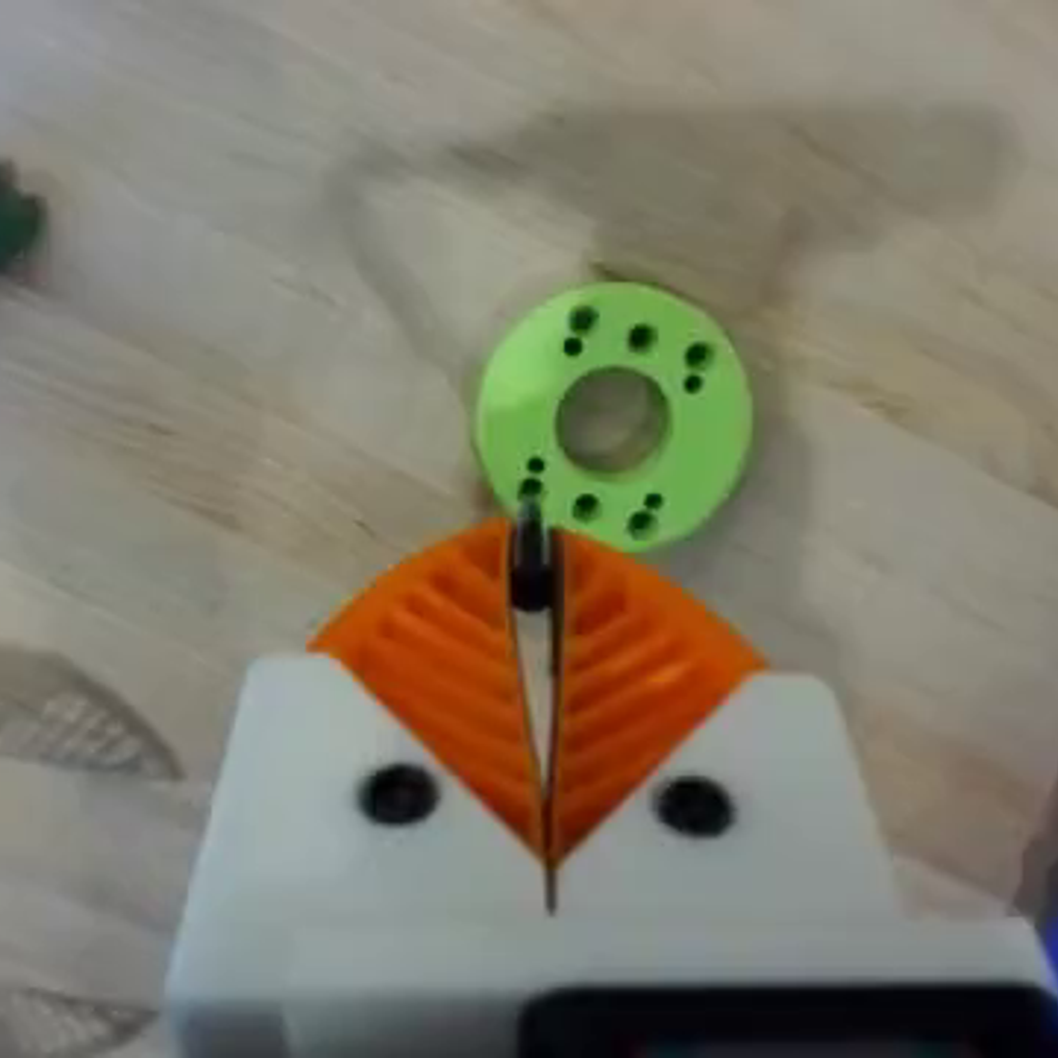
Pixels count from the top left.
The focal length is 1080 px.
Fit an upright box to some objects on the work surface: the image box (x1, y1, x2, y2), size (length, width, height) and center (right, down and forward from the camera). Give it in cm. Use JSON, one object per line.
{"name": "lime green plastic ring", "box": [476, 282, 752, 553], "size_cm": [8.5, 8.0, 2.0], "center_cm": [2.8, -3.8, 35.0]}

